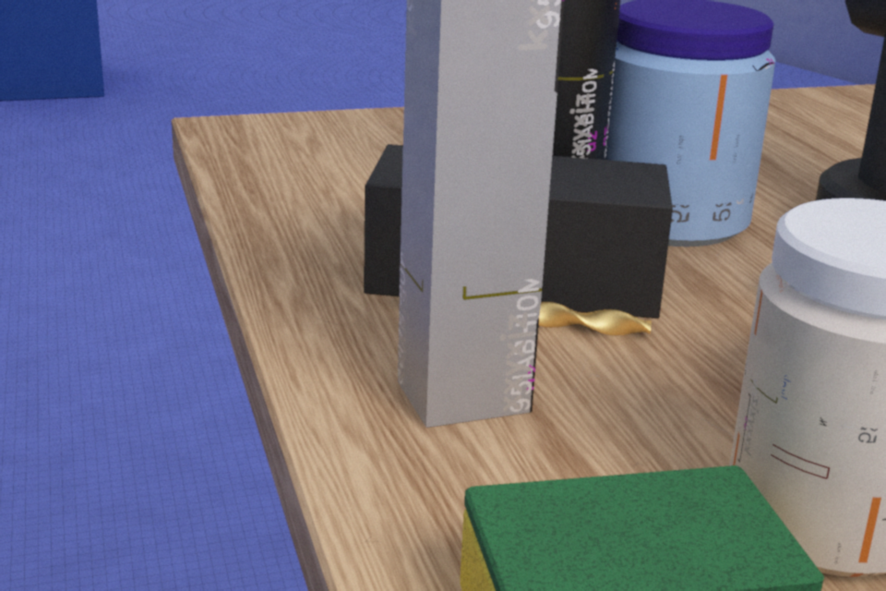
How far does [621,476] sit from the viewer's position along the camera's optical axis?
35.7cm

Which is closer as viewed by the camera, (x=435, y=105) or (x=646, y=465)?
(x=435, y=105)

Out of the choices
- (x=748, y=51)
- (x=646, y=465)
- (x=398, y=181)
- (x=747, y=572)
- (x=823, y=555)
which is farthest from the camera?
(x=748, y=51)

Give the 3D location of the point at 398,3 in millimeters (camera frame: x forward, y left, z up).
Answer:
(4575, 169, 1101)

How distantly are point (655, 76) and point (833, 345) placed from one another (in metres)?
0.27

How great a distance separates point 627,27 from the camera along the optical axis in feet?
1.94

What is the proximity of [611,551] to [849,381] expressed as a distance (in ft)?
0.28

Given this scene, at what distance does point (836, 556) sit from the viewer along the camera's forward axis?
36.6 cm

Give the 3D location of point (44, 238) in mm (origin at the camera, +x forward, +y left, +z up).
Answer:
(2373, 779, 111)

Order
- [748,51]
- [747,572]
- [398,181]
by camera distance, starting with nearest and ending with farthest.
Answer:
1. [747,572]
2. [398,181]
3. [748,51]

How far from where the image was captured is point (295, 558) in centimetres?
148.7

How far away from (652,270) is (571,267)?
3.5 cm

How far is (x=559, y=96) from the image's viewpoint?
57.4 centimetres

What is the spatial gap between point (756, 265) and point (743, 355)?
101 mm

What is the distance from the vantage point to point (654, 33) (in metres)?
0.58

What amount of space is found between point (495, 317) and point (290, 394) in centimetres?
8.8

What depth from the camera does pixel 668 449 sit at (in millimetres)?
439

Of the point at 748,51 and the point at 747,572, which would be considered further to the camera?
the point at 748,51

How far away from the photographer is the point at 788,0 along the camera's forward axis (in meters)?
3.85

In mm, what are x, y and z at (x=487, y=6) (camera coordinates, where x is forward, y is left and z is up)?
(386, -14, 92)

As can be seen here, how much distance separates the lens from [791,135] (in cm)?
80.3

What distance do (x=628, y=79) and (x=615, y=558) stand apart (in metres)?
0.33

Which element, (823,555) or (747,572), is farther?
(823,555)
